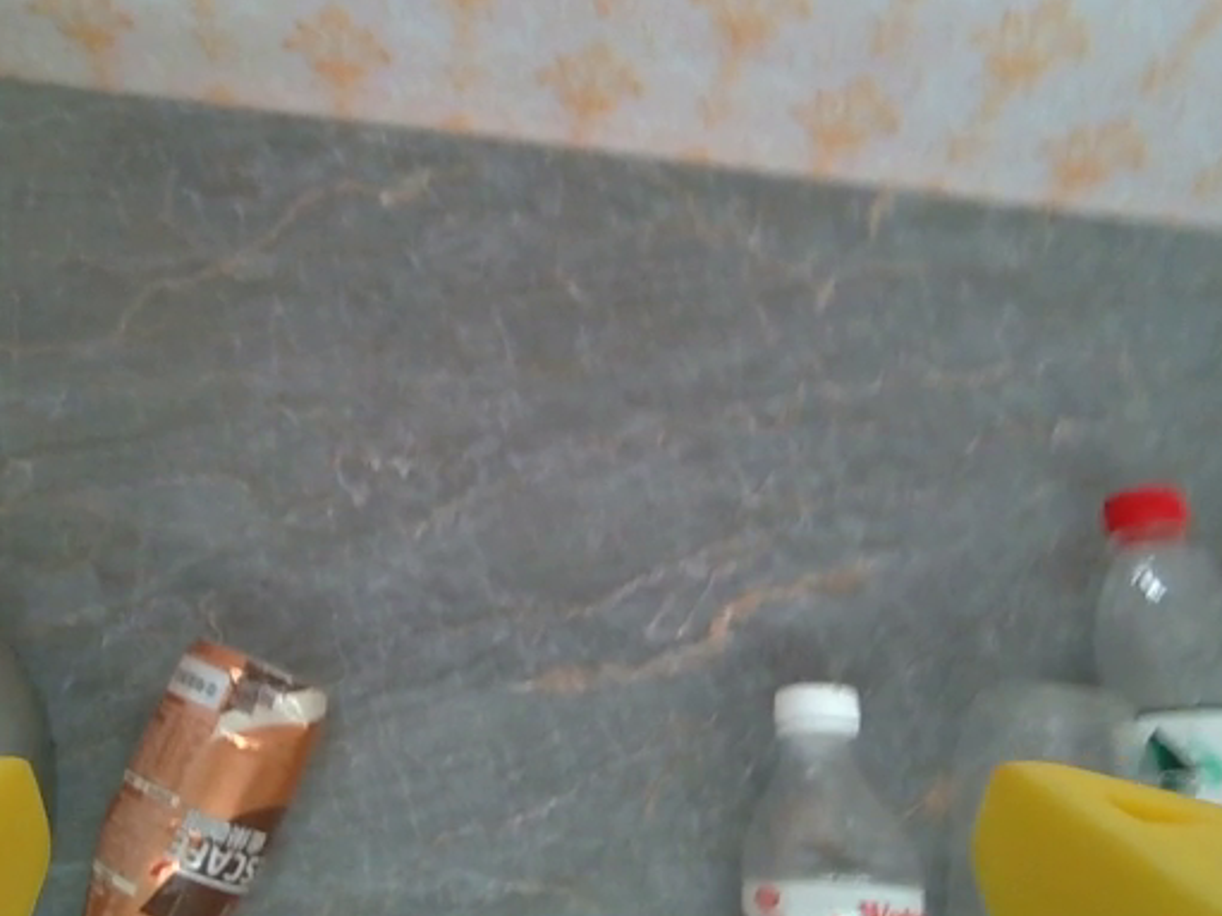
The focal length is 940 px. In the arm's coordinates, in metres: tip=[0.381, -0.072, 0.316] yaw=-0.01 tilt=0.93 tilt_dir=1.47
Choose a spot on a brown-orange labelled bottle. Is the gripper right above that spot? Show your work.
Brown-orange labelled bottle: at (197, 826)
Spot straight below the gripper: (427, 905)
Gap right in the image ≈ -0.080 m
Gap up in the image ≈ 0.022 m
Image right, in the arm's axes = (cos(yaw), sin(yaw)) = (cos(-0.01), sin(-0.01)) = (1.000, -0.010)
Image up, in the arm's axes = (-sin(yaw), cos(yaw)) = (0.010, 1.000)
Move = gap right · image right + gap up · image up = -0.080 · (1.000, -0.010) + 0.022 · (0.010, 1.000) = (-0.080, 0.023) m
Goal = tip + move = (0.381, -0.072) + (-0.080, 0.023) = (0.301, -0.049) m
Distance to move = √((-0.080)² + 0.023²) = 0.083 m
Lined up (within 0.02 m)? 0.083 ≥ 0.02, so no
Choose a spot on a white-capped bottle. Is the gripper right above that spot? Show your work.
White-capped bottle: at (831, 862)
Spot straight below the gripper: (427, 905)
Gap right in the image ≈ 0.138 m
Gap up in the image ≈ 0.012 m
Image right, in the arm's axes = (cos(yaw), sin(yaw)) = (cos(-0.01), sin(-0.01)) = (1.000, -0.010)
Image up, in the arm's axes = (-sin(yaw), cos(yaw)) = (0.010, 1.000)
Move = gap right · image right + gap up · image up = 0.138 · (1.000, -0.010) + 0.012 · (0.010, 1.000) = (0.138, 0.011) m
Goal = tip + move = (0.381, -0.072) + (0.138, 0.011) = (0.519, -0.061) m
Distance to move = √(0.138² + 0.011²) = 0.138 m
Lined up (within 0.02 m)? 0.138 ≥ 0.02, so no
